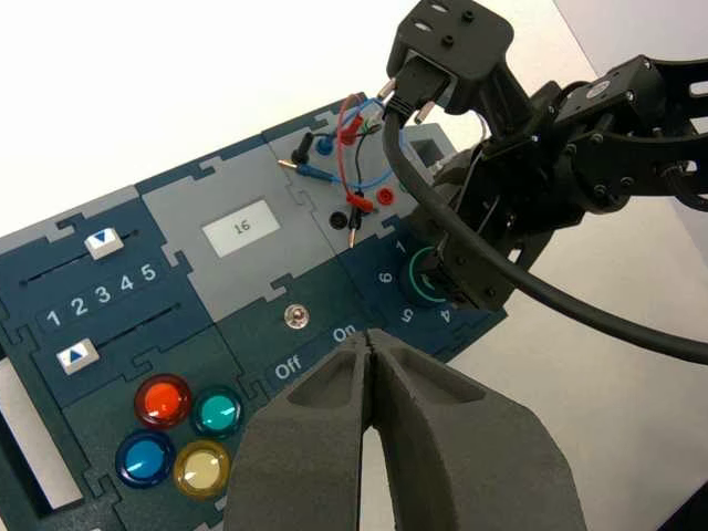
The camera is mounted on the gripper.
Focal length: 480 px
Question: Work out how far pixel [696, 410] is from the camera's viewpoint.
(1) 52.9 centimeters (2) 89.5 centimeters
Answer: (1) 52.9 centimeters

Question: Work out how far the little screen at [240, 228] is from the camera's viewpoint.
(1) 16.4 centimeters (2) 68.7 centimeters (3) 33.6 centimeters
Answer: (3) 33.6 centimeters

Question: Work out how far pixel [535, 63] is from the camera's viewpoint.
(1) 123.7 centimeters (2) 57.4 centimeters (3) 26.6 centimeters (4) 12.3 centimeters
Answer: (2) 57.4 centimeters

Question: Work out how far pixel [688, 381] is from the camera's viewpoint.
(1) 53.6 centimeters (2) 28.6 centimeters
Answer: (1) 53.6 centimeters

